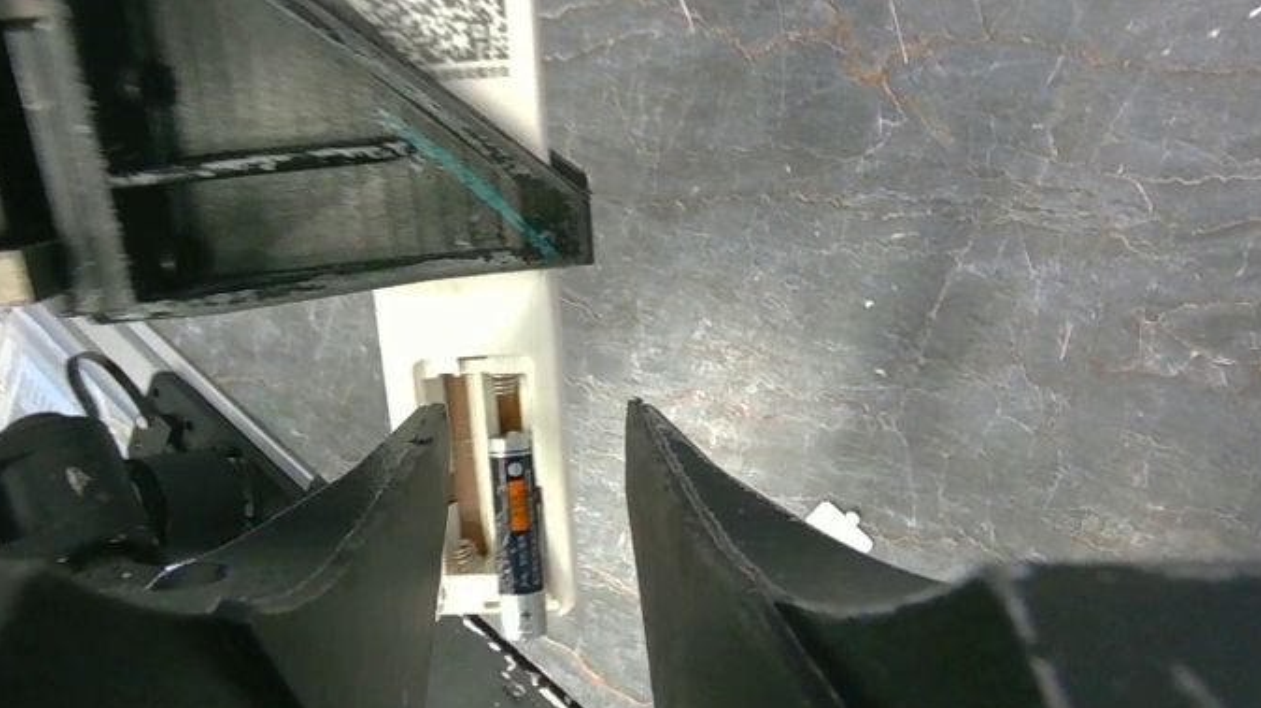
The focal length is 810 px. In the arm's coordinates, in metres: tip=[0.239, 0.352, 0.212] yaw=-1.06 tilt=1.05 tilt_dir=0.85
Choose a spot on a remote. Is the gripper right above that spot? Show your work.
Remote: at (469, 312)
Going straight down, the gripper lands at: (574, 419)
Gap right in the picture ~ -0.014 m
Gap up in the picture ~ 0.022 m
Picture right, in the arm's axes = (cos(yaw), sin(yaw)) = (cos(-1.06), sin(-1.06)) = (0.489, -0.872)
Picture up, in the arm's axes = (-sin(yaw), cos(yaw)) = (0.872, 0.489)
Move = gap right * picture right + gap up * picture up = -0.014 * (0.489, -0.872) + 0.022 * (0.872, 0.489) = (0.012, 0.023) m
Goal = tip + move = (0.239, 0.352) + (0.012, 0.023) = (0.251, 0.375) m
Distance to move = sqrt(0.012**2 + 0.023**2) = 0.026 m
Lined up (within 0.02 m)? 0.026 >= 0.02, so no
